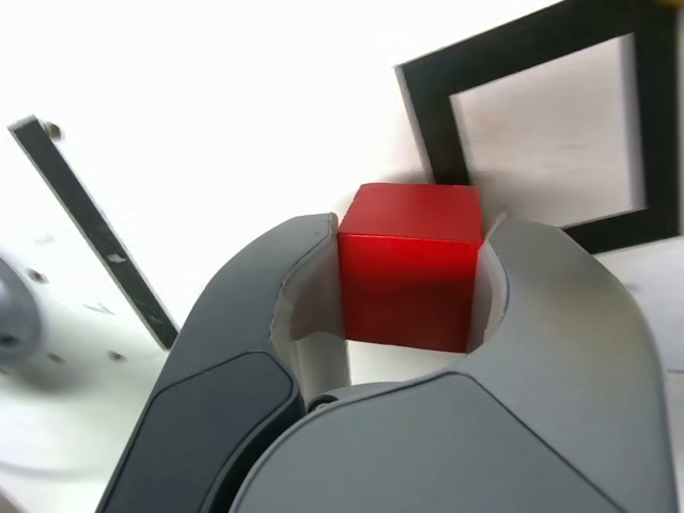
What's the z-distance of the red cube seen at <410, 268> from the camera?
A) 4.4 in
B) 0.7 in
C) 2.4 in
D) 1.3 in
A
What's the z-distance of the spot at pixel <415, 81> from the camera?
A) 3.1 in
B) 6.6 in
C) 0.7 in
D) 1.5 in
B
What's the z-distance of the spot at pixel <497, 181> from the camera?
A) 7.1 in
B) 10.6 in
C) 15.7 in
D) 23.3 in
A
What's the z-distance of the spot at pixel <354, 283> from the camera?
A) 4.7 in
B) 9.2 in
C) 1.2 in
D) 2.4 in
A
What's the z-distance of the spot at pixel <215, 144> from the camera?
A) 1.2 in
B) 4.1 in
C) 7.7 in
D) 2.2 in
C
What's the z-distance of the spot at pixel <165, 306> from the camera?
A) 17.0 in
B) 9.8 in
C) 5.7 in
D) 3.3 in
B
I need to know which of the spot at pixel <345, 198> and the spot at pixel <387, 282> is farther from the camera.
A) the spot at pixel <345, 198>
B) the spot at pixel <387, 282>
A
